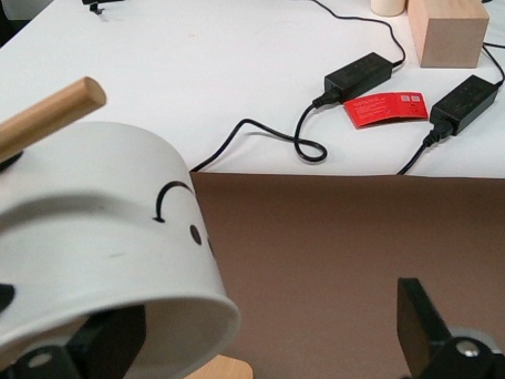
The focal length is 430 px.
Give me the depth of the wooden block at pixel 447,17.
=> 0.661 m.
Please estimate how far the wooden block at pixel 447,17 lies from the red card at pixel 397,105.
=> 0.166 m.
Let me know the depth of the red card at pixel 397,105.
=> 0.631 m.
